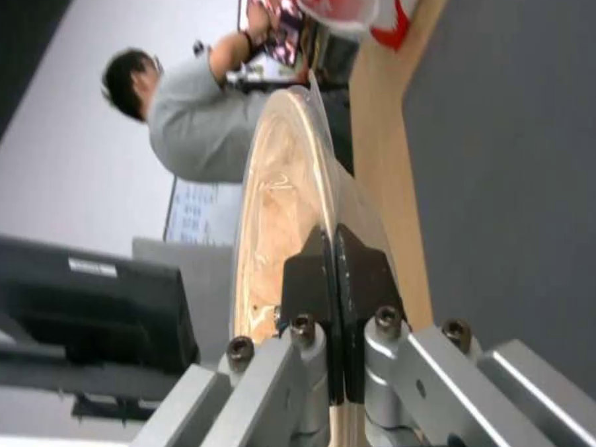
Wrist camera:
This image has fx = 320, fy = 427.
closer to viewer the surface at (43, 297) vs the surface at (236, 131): surface at (43, 297)
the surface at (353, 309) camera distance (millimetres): 101
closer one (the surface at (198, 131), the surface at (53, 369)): surface at (53, 369)
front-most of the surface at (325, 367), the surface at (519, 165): surface at (325, 367)
